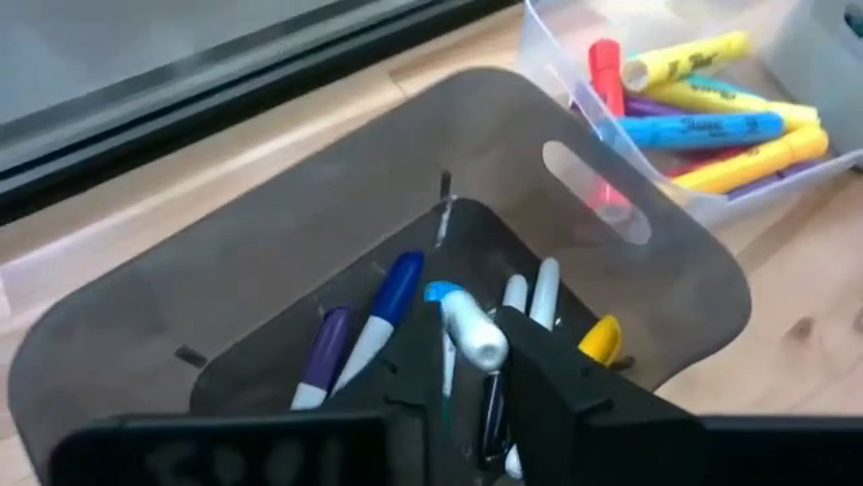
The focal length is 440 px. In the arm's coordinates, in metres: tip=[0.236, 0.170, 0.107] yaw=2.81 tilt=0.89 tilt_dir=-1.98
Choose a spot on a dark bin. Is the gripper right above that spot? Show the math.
Dark bin: at (270, 270)
Spot straight below the gripper: (436, 405)
Offset right in the picture: about -0.075 m
Offset up in the picture: about 0.048 m
Picture right, in the arm's axes = (cos(yaw), sin(yaw)) = (cos(2.81), sin(2.81)) = (-0.946, 0.326)
Picture up, in the arm's axes = (-sin(yaw), cos(yaw)) = (-0.326, -0.946)
Move = offset right * picture right + offset up * picture up = -0.075 * (-0.946, 0.326) + 0.048 * (-0.326, -0.946) = (0.055, -0.070) m
Target = tip + move = (0.236, 0.170) + (0.055, -0.070) = (0.291, 0.100) m
Distance to move = sqrt(0.055^2 + (-0.070)^2) = 0.089 m
Lined up (within 0.02 m)? 0.089 >= 0.02, so no
